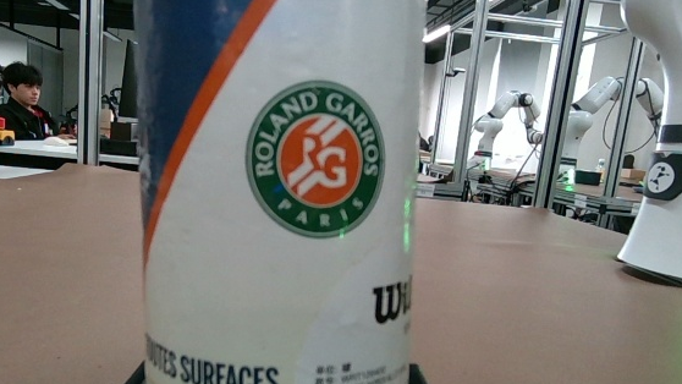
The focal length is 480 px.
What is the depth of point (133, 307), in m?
0.331
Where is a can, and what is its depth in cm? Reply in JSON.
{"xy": [280, 26], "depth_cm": 9.0}
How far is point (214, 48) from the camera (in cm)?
9.2
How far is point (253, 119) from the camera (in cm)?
9.3
